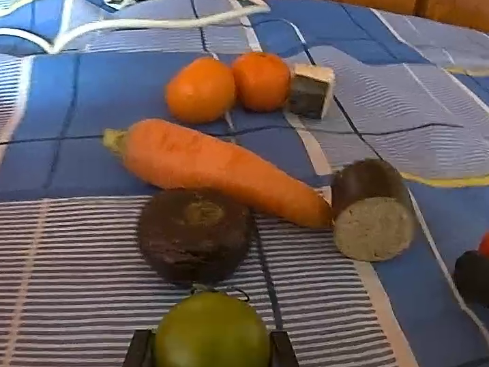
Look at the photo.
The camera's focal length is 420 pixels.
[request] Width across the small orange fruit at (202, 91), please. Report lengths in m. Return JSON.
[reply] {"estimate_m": 0.040}
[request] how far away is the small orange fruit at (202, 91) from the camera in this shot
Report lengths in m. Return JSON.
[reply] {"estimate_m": 0.218}
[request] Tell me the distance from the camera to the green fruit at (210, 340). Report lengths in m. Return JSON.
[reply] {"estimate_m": 0.104}
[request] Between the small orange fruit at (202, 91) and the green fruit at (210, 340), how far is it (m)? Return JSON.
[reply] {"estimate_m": 0.154}
